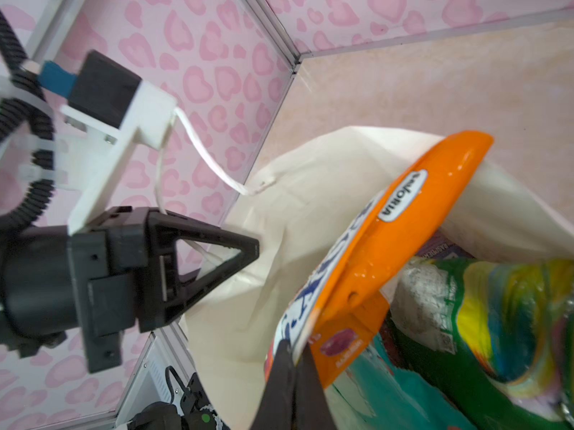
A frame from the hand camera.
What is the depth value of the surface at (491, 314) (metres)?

0.131 metres

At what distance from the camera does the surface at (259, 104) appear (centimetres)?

67.4 centimetres

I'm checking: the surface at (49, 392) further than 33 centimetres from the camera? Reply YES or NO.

YES

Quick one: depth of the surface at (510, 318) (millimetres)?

121 millimetres

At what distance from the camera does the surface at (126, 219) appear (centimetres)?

13.3 centimetres

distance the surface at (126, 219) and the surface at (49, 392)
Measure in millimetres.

686 millimetres

